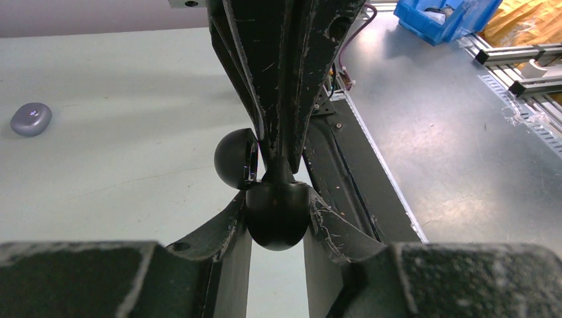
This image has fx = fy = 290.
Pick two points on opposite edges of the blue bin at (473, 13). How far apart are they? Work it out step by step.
True size ≈ 23.6 cm
Edges: (399, 22), (486, 22)
Size in the image = 486 - 399 = 87 px
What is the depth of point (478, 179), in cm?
47.1
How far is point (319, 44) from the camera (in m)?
0.098
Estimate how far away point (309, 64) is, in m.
0.102
